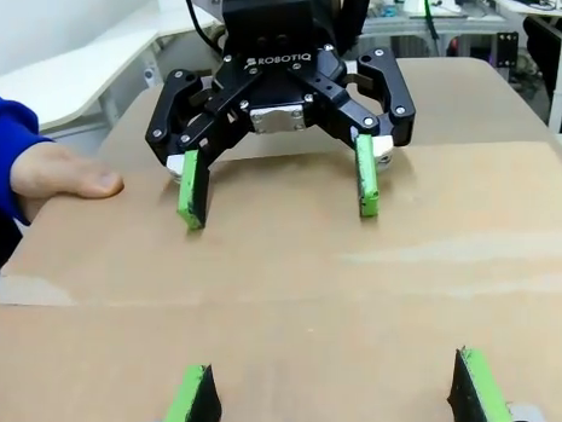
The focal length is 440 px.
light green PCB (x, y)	not in the image
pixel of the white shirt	white shirt not visible
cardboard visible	yes
